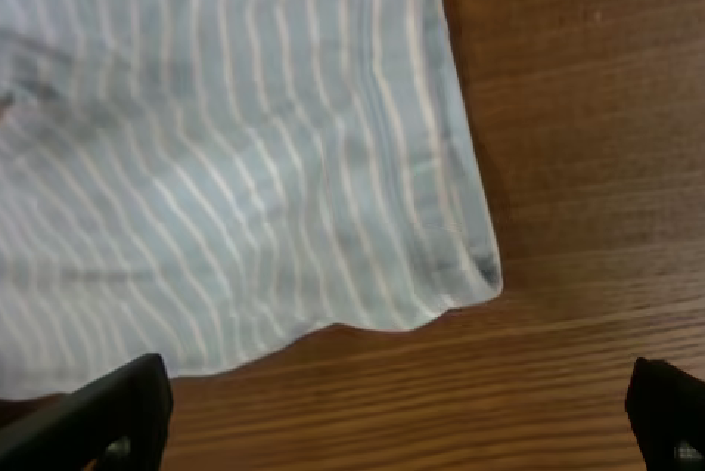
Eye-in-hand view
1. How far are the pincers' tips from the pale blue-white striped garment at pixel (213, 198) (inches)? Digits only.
4.6
